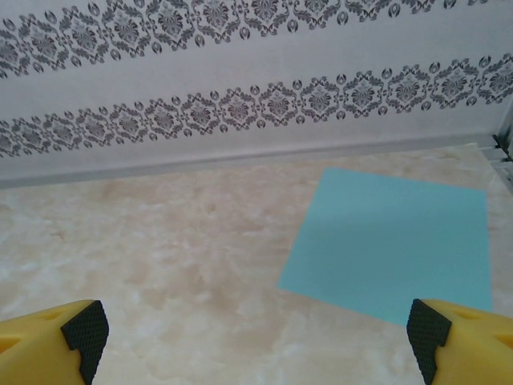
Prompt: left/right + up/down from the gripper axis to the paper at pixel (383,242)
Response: 143 millimetres right; 129 millimetres down

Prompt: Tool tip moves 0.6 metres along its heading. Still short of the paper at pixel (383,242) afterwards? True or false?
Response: False

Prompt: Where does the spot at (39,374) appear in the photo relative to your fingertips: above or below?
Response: Below

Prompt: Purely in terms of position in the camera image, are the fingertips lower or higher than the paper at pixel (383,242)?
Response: Lower

